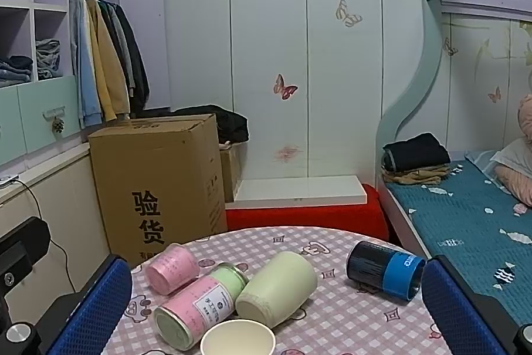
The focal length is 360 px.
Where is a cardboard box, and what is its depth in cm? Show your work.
Pixel: (234, 152)
Opposite edges: (232, 144), (237, 190)
Apparent span = √((237 − 232)² + (190 − 144)²) = 46 px
True span ≈ 23.8 cm
Distance = focal length × true span ÷ apparent span = 360 × 23.8 ÷ 46 = 186.3 cm
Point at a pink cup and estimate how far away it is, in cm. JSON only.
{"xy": [175, 266], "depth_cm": 54.6}
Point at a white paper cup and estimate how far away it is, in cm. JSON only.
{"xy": [237, 350], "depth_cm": 34.8}
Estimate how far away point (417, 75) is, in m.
1.82
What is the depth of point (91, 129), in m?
1.44
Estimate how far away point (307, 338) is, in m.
0.44
